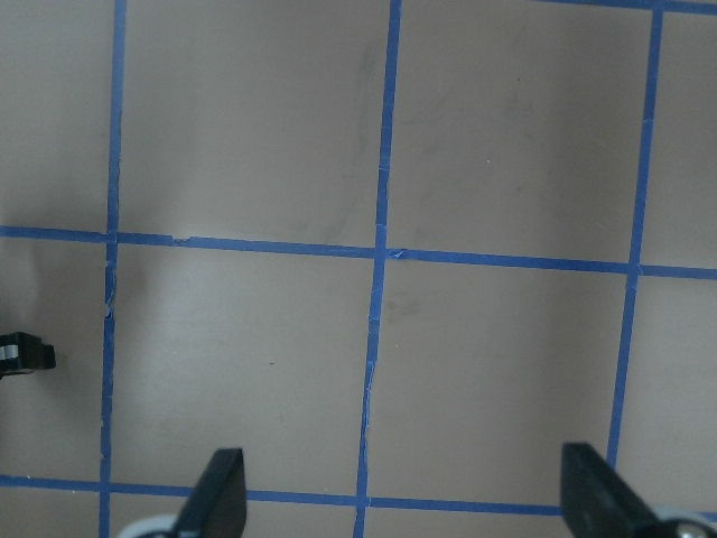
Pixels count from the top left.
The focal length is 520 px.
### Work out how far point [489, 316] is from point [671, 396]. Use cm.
roughly 19.0cm

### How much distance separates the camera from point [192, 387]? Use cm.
roughly 48.0cm

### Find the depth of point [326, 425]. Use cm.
roughly 48.4cm

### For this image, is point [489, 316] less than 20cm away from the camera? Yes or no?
no

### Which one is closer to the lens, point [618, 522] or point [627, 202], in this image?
point [618, 522]

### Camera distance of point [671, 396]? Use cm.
roughly 48.7cm

